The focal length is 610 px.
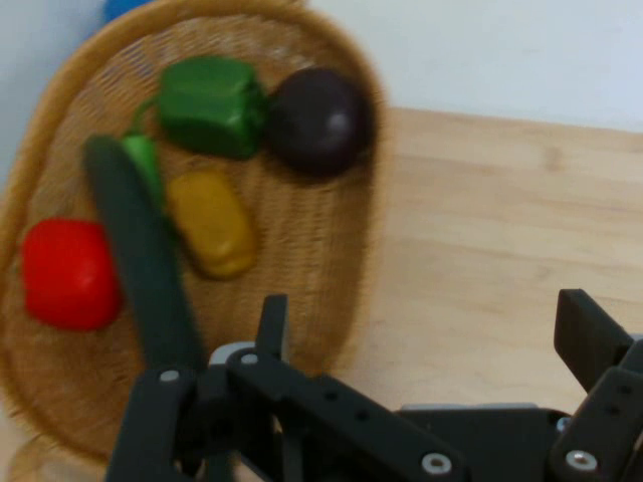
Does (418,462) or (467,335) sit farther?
(467,335)

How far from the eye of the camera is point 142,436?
0.11 m

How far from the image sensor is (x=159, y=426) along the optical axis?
11.1 centimetres

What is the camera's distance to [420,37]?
550 millimetres

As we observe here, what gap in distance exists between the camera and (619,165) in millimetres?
474

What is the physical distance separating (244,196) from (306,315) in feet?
0.37

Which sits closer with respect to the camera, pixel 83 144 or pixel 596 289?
pixel 596 289

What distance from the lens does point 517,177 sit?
47.8 cm

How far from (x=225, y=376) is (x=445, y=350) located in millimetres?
319

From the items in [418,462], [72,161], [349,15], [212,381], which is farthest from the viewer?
[349,15]

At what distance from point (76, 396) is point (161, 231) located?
0.13 metres

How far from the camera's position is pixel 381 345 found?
43.7 centimetres

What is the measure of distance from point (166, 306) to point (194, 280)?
99 millimetres

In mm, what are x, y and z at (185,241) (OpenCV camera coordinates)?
(-97, 1, 429)

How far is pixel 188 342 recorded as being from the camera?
0.35 m

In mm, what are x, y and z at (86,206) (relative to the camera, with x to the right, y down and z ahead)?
(-185, -27, 482)

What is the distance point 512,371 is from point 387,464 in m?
0.35

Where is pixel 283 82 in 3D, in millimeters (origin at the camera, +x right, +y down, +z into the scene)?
(-28, -116, 447)

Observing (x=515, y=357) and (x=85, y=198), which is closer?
(x=515, y=357)

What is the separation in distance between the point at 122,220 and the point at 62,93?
5.43 inches

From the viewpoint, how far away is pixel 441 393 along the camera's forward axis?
42.1 centimetres

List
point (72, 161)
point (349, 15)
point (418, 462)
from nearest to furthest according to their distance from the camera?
1. point (418, 462)
2. point (72, 161)
3. point (349, 15)

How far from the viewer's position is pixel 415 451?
96 millimetres
